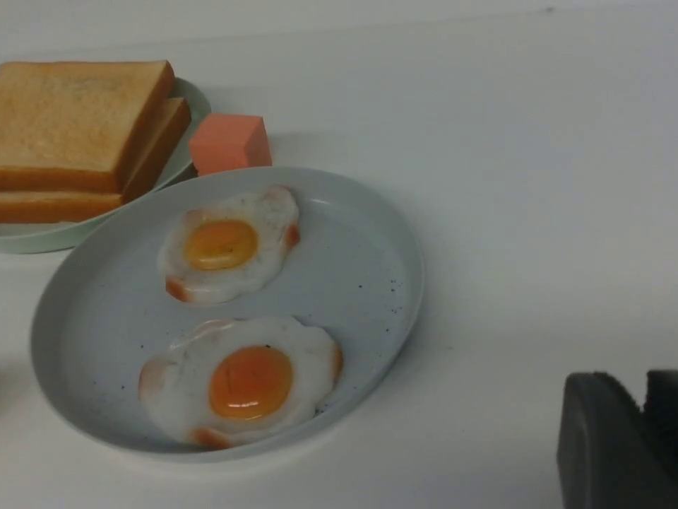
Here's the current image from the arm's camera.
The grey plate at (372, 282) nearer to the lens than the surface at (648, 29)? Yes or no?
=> yes
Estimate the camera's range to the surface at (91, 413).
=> approx. 28 cm
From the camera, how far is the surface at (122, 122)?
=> approx. 40 cm
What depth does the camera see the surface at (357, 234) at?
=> approx. 36 cm
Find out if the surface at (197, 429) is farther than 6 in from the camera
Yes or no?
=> yes
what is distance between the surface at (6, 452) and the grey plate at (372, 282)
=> approx. 18 cm
